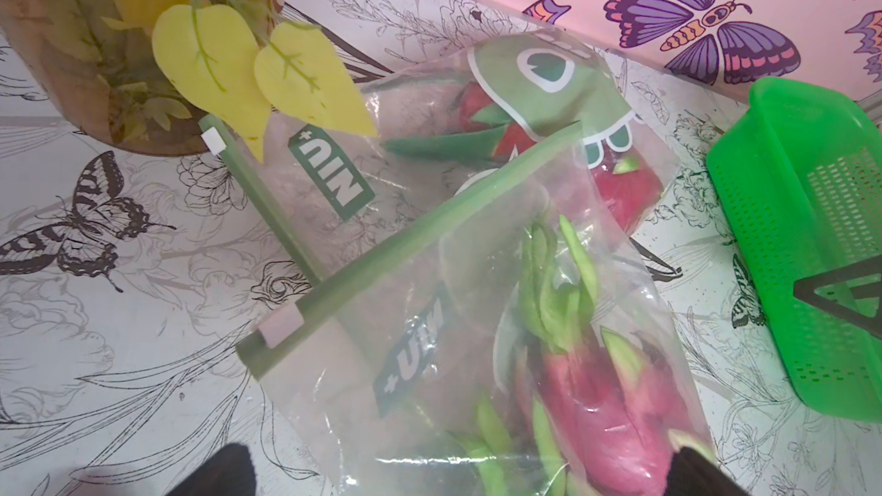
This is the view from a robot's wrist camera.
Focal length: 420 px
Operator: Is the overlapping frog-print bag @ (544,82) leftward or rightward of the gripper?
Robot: right
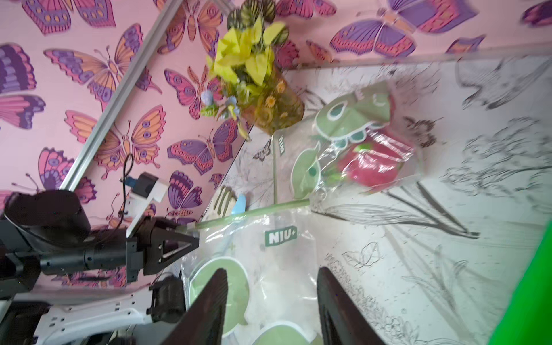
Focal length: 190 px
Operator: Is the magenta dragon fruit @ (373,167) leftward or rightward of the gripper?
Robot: right
